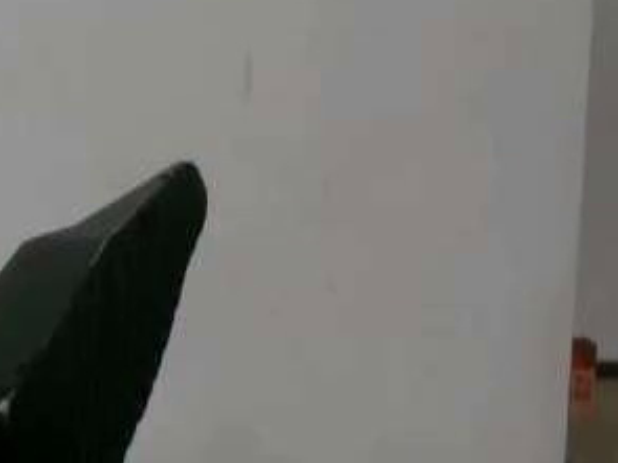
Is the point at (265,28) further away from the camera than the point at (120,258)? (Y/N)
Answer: Y
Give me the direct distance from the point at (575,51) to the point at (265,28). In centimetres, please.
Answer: 22.1
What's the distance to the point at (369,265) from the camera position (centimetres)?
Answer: 46.5
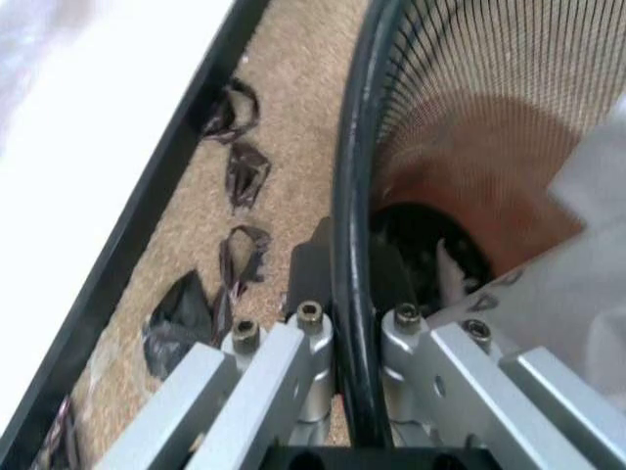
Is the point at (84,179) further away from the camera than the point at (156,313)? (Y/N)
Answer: N
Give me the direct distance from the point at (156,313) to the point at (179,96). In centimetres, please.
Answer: 17.4
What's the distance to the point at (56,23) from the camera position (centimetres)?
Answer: 17.9
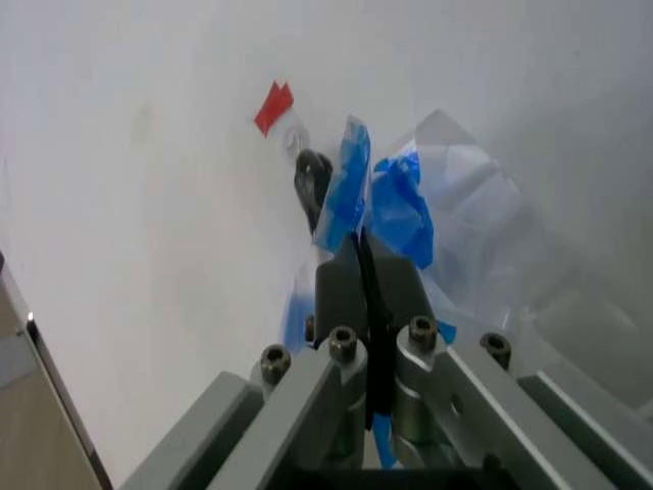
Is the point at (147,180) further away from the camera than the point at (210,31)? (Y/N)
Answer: Y
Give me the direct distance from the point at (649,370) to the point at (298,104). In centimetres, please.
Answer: 36.8
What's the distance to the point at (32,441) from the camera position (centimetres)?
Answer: 170.7
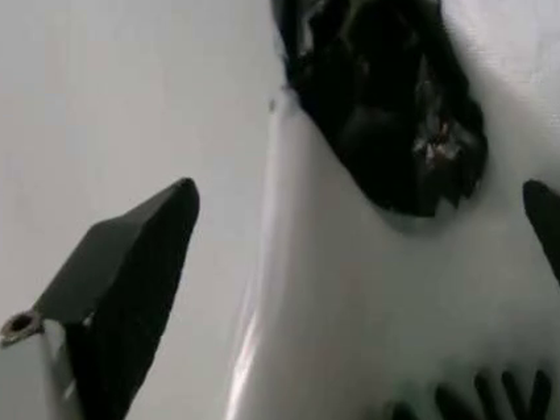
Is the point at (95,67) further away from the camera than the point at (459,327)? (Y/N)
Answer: Y
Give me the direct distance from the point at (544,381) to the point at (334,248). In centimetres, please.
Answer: 8.1
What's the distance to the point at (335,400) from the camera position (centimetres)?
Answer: 17.1
